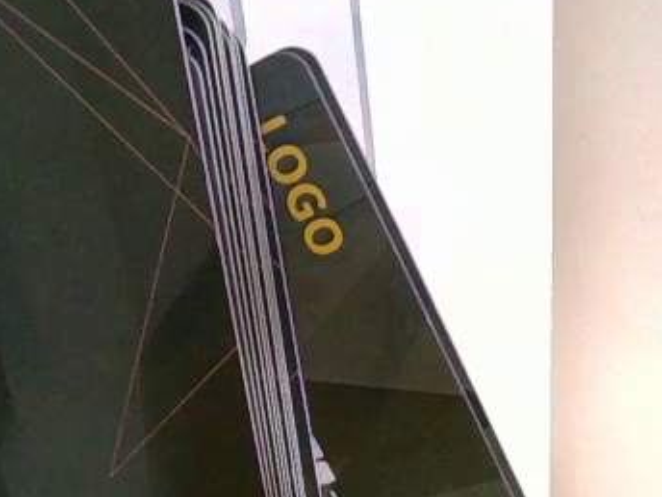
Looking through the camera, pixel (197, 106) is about 2.8 in away.
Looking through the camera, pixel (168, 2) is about 2.7 in away.
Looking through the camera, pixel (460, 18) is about 15.2 in away.
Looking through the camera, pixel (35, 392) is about 3.4 in away.
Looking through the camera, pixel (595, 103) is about 22.3 in away.
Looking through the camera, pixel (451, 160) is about 15.3 in away.
